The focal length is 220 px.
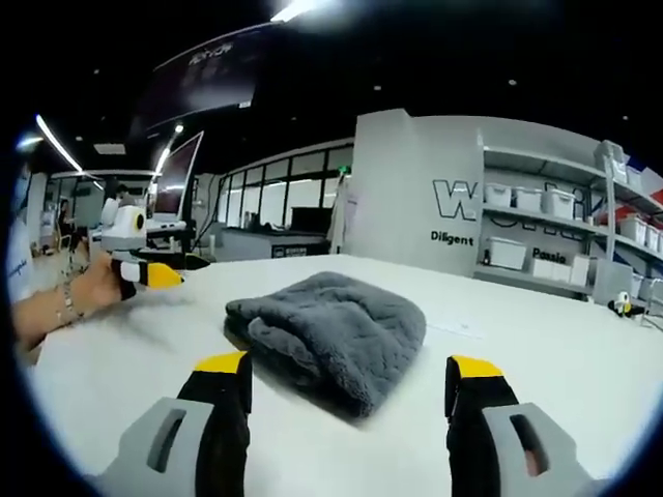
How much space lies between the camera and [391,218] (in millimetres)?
2702

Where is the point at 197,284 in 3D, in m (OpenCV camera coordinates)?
(-0.329, 0.058, 0.414)

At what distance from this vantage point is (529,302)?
49.0cm

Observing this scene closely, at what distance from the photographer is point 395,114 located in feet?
8.283

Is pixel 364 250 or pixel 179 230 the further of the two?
pixel 364 250

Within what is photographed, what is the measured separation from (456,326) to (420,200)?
8.000 ft

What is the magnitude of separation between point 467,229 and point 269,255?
2231 mm

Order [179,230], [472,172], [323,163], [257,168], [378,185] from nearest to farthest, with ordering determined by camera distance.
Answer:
[179,230], [472,172], [378,185], [323,163], [257,168]

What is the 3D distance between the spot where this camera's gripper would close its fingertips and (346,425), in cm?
7.8

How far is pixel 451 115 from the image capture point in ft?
7.102

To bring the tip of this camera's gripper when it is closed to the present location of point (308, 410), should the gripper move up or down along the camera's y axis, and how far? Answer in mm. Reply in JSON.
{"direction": "down", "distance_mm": 72}

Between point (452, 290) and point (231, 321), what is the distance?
59.6 cm

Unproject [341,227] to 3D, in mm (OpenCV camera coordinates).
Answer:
(-26, -379, 2655)

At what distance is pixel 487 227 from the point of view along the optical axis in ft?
6.807

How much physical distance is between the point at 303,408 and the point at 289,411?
0.040 feet

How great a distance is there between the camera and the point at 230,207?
18.817ft

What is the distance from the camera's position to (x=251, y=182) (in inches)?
206.64

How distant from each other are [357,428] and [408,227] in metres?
2.655

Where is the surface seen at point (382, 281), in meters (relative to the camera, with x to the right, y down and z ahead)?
(0.119, 0.069, 0.656)

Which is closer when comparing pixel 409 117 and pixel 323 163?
pixel 409 117

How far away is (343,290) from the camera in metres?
0.294

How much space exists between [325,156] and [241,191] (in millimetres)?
2873

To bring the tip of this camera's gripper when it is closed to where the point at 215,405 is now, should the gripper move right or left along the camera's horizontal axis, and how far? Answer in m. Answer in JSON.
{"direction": "left", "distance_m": 0.063}

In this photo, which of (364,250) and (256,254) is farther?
(364,250)

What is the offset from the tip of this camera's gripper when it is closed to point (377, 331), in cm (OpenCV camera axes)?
(2.4, 2.0, 8.7)

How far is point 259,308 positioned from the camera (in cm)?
21.6

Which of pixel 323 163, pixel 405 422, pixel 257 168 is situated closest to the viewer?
pixel 405 422
